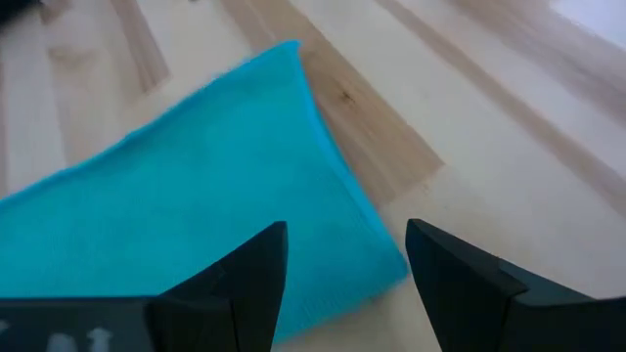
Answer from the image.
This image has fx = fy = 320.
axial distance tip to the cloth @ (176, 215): 4.8 centimeters.
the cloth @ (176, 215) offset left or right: Left 8.1 centimeters.
